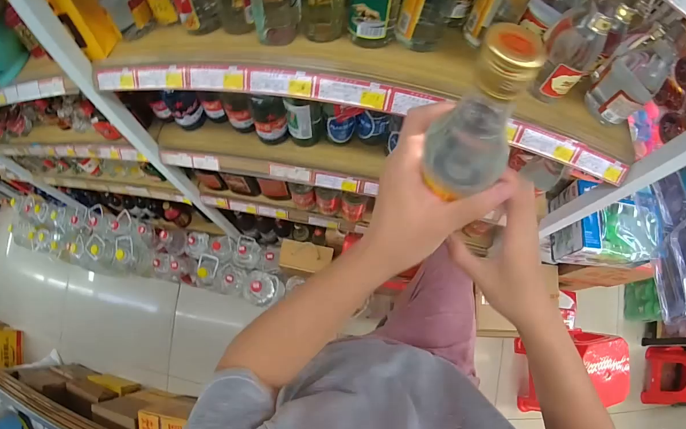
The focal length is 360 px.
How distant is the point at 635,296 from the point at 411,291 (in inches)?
65.06

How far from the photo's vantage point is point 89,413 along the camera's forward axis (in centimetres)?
92.3

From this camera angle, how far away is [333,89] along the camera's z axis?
0.44 metres

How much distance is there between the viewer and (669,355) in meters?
1.35

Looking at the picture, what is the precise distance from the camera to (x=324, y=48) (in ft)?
1.46

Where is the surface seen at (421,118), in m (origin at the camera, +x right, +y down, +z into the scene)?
(0.058, -0.075, 0.262)

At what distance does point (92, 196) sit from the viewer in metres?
1.36

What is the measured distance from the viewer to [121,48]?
45.8 centimetres

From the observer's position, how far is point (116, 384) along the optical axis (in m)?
1.26

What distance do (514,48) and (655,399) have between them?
2.43m

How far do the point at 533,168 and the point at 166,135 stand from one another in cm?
78.4

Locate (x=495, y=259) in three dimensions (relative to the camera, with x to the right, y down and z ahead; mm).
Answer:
(147, 41, 319)

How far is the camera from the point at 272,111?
626 millimetres

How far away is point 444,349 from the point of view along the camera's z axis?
646mm

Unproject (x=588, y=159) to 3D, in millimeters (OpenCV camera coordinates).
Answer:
(350, -93, 422)
